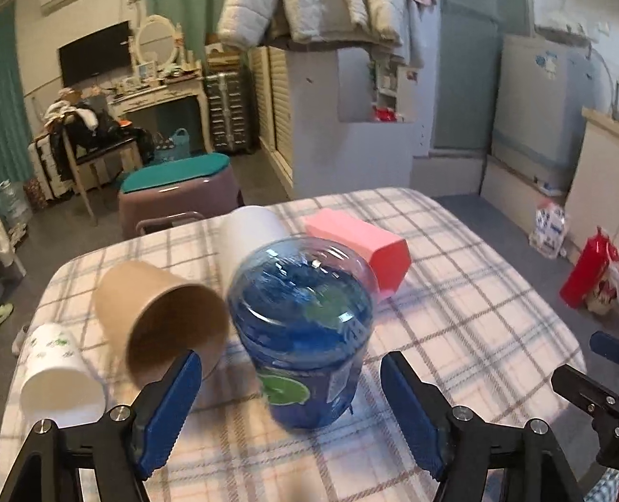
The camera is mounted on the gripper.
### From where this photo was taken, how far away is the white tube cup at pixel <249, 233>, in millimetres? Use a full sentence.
The range from the camera to the white tube cup at pixel <249, 233> is 236 millimetres.

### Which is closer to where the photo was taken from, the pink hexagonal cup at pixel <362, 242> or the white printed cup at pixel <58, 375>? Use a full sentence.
Of the pink hexagonal cup at pixel <362, 242> and the white printed cup at pixel <58, 375>, the shallower in depth is the white printed cup.

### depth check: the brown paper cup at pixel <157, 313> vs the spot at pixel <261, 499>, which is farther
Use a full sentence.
From the camera's viewpoint, the farther of the brown paper cup at pixel <157, 313> and the spot at pixel <261, 499> is the brown paper cup at pixel <157, 313>.

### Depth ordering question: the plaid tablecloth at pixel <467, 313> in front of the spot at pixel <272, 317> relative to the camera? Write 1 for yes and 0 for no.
0

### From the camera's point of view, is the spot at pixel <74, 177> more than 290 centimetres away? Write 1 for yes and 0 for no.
0

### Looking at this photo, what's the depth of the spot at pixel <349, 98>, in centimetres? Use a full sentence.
Measured from the camera, the spot at pixel <349, 98> is 120 centimetres away.

